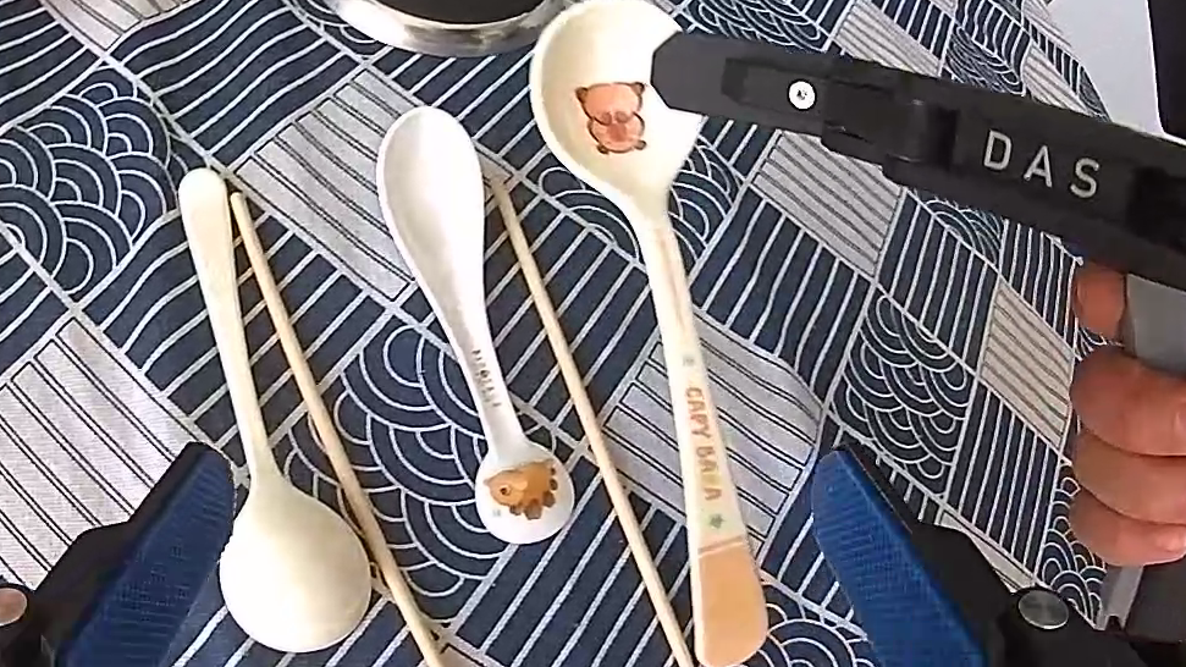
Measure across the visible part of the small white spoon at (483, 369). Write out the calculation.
Real size ~ 14.0 cm
Opposite edges: (409, 111), (533, 542)
Size in pixels = sqrt((533 - 409)**2 + (542 - 111)**2) = 448 px
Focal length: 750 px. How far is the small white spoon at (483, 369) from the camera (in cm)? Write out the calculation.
Depth = focal length * real size / size in pixels = 750 * 14.0 / 448 = 23.4 cm
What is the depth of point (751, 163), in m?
0.324
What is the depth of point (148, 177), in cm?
23.0
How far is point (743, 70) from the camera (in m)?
0.152
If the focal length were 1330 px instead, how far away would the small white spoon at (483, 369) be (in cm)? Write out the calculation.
Depth = focal length * real size / size in pixels = 1330 * 14.0 / 448 = 41.6 cm
